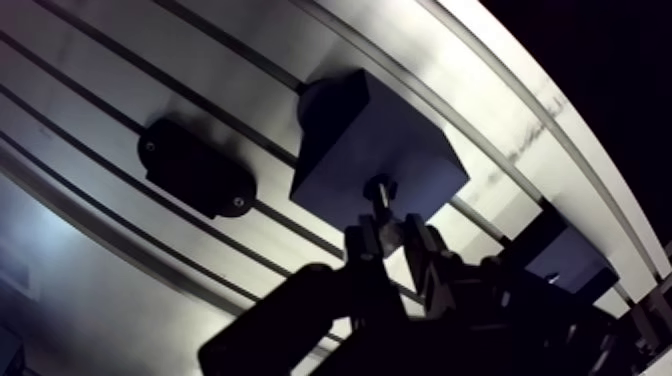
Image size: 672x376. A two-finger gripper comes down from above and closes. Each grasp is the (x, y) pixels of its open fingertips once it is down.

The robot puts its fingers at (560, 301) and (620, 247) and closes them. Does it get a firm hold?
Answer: No

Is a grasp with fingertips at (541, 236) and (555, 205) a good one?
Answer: No

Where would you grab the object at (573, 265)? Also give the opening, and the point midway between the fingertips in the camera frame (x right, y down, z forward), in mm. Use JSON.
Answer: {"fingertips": [[546, 289], [609, 233]], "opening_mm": 88, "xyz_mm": [256, 70, 315]}

